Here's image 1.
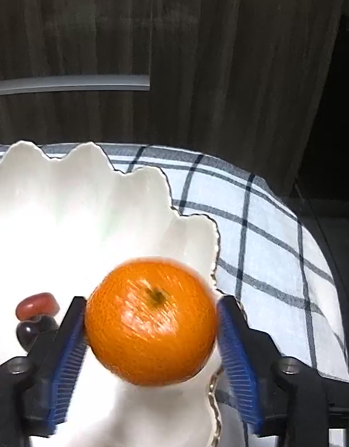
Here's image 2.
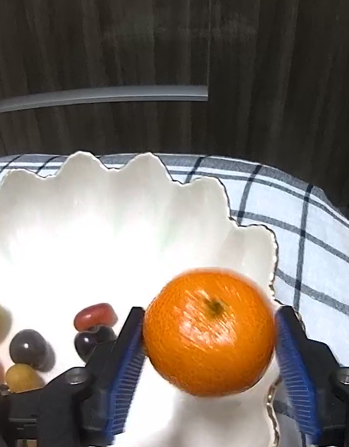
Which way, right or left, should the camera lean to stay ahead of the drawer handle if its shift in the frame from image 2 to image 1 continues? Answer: Left
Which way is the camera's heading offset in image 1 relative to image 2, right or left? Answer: Right
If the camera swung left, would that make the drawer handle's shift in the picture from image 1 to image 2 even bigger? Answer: Yes
